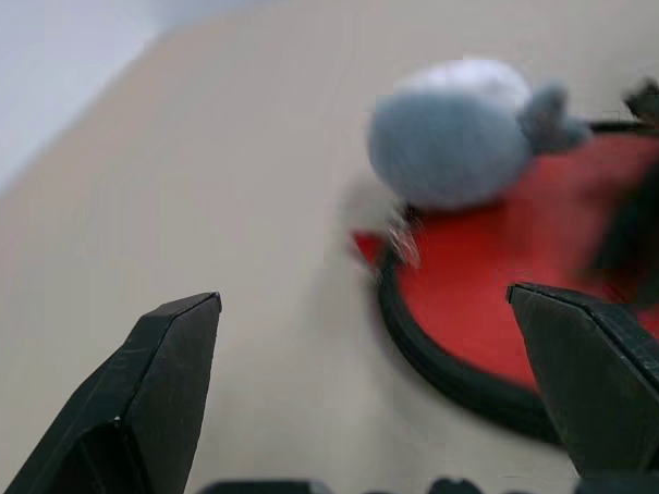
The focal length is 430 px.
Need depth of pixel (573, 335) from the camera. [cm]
8.0 cm
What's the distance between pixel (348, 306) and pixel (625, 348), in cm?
15.6 cm
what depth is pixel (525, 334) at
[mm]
100 mm
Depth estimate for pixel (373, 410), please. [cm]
18.0 cm
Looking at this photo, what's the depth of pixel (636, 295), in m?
0.162 m
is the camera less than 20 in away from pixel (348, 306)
yes
